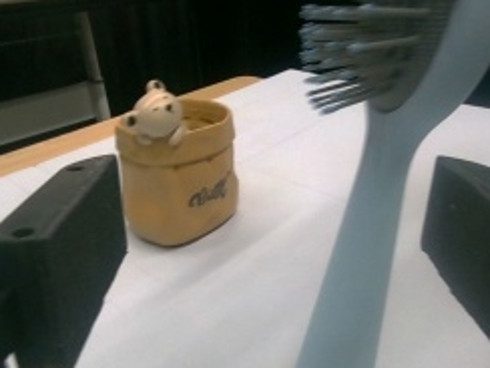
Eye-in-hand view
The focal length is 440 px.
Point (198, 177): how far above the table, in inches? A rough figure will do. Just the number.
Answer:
2
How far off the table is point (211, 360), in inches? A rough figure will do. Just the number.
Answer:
0
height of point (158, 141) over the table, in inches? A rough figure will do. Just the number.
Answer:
3
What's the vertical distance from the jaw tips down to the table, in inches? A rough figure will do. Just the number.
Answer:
5
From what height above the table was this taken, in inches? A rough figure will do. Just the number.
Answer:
7
